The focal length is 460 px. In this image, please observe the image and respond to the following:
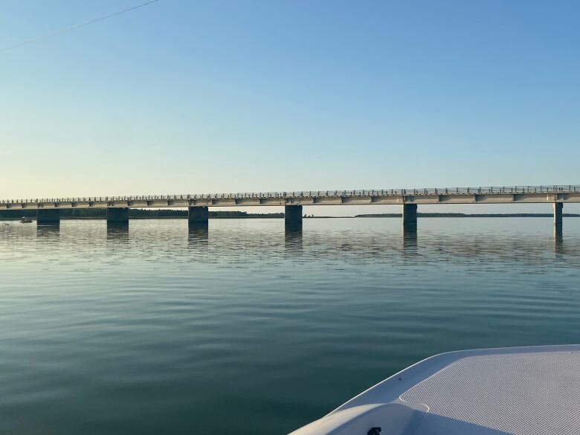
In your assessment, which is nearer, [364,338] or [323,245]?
[364,338]

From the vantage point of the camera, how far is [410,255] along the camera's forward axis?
111 ft

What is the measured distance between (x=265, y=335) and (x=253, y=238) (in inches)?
2049

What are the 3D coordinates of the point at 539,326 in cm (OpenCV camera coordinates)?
(628, 275, 1149)

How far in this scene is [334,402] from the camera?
6.33 m

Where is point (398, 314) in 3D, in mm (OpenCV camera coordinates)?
(3057, 2733, 12812)

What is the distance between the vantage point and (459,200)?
79.0 m

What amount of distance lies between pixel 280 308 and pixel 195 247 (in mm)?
30142

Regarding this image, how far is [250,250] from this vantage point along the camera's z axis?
3969cm

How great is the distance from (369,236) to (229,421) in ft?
204

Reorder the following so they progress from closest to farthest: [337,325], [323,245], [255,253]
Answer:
[337,325] < [255,253] < [323,245]

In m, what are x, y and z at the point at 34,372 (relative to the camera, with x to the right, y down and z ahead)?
(-4.47, 2.71, 7.99)

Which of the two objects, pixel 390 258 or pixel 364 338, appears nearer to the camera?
pixel 364 338

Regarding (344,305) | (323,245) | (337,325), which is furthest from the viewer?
(323,245)

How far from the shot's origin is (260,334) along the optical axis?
10.6 m

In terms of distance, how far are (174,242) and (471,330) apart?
44.6 meters

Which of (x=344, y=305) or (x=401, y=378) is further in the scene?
(x=344, y=305)

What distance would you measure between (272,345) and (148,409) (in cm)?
376

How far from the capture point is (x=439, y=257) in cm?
3225

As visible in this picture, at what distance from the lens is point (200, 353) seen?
9.02m

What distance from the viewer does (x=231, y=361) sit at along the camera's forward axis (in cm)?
847

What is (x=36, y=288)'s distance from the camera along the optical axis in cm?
1889

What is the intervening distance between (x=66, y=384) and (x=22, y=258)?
30.2m
